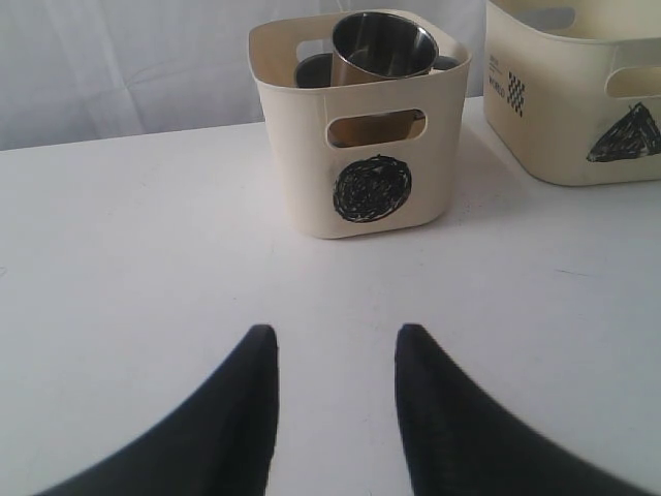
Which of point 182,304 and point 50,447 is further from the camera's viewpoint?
point 182,304

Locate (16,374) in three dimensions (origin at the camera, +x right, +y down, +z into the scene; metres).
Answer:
(-0.210, 0.100, 0.345)

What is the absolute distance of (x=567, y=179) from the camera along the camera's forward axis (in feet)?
1.628

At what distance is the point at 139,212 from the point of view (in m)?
0.521

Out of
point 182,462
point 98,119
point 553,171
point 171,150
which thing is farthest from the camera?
point 98,119

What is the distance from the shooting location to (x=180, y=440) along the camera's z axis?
72mm

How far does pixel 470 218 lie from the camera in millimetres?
472

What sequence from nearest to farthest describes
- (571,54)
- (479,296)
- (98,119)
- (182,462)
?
(182,462)
(479,296)
(571,54)
(98,119)

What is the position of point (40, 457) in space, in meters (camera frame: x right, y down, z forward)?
(-0.163, 0.131, 0.290)

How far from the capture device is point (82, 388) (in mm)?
332

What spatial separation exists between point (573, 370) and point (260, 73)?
33.7cm

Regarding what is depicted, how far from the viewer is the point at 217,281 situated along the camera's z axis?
1.366ft

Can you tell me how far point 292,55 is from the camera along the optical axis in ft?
1.896

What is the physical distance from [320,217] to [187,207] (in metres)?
0.164

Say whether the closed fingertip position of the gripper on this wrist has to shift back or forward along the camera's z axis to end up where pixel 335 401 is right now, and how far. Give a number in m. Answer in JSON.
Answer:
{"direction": "forward", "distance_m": 0.190}

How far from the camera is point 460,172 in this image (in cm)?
55.1

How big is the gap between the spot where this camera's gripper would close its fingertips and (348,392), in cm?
20.8

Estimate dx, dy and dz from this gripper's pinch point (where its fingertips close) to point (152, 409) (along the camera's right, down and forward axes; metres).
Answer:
(-0.109, 0.080, 0.192)

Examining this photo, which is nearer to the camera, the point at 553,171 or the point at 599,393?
the point at 599,393

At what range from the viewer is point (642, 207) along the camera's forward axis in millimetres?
470

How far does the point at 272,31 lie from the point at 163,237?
0.815 ft

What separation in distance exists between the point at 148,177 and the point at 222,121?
0.199 metres

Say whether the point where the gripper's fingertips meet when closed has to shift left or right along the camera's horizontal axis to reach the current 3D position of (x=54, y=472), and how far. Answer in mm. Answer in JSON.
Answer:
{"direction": "left", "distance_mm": 152}

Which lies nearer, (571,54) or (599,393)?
(599,393)

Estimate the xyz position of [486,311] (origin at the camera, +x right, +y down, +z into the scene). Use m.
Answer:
(0.114, 0.062, 0.367)

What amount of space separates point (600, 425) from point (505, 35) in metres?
0.389

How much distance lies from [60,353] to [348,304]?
0.206m
